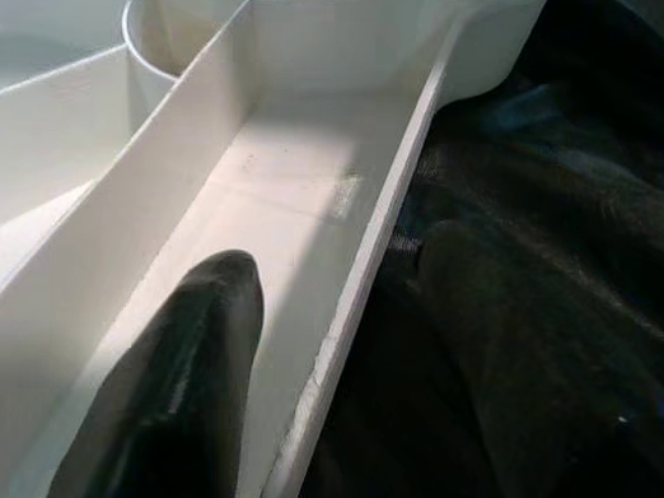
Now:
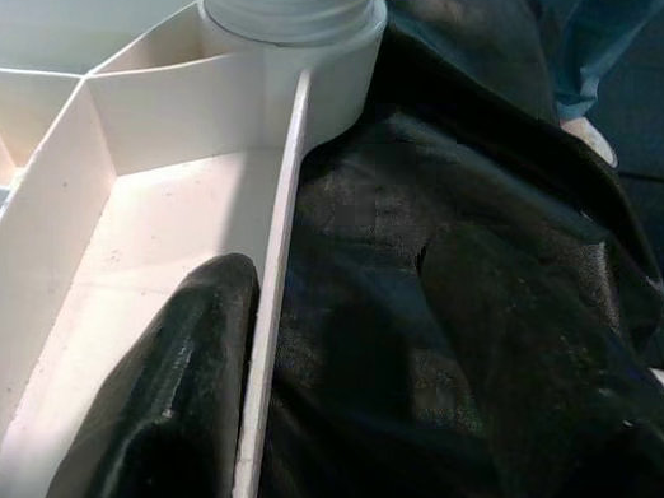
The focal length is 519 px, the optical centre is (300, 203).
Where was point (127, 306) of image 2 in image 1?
[223, 196]
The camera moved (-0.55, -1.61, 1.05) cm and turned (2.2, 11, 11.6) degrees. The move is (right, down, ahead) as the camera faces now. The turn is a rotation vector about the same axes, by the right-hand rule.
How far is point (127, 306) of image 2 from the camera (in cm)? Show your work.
Same point in image 1: (223, 196)
Lens distortion: small
Corrected for the turn = (223, 196) rotated by (-2.2, -11, -11.6) degrees = (120, 243)
Parallax in y = 243 - 306 = -63 px
Pixels from centre = 243 - 203 = 40 px
Depth = (focal length · move down - pixels from centre · move ahead) / parallax = (519 · (-1.61) - 40 · 1.05) / (-63) = (-835.59 - 42) / (-63) = -877.59 / (-63) = 13.9 cm
